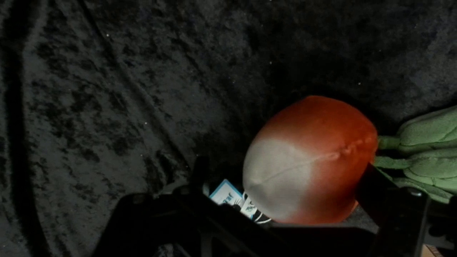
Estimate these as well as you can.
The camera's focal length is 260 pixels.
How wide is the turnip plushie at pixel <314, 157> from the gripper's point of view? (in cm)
6.1 cm.
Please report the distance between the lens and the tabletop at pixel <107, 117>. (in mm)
186 mm.
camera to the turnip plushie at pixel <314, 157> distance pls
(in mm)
132 mm.
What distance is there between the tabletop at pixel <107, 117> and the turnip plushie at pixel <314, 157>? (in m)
0.142 m.
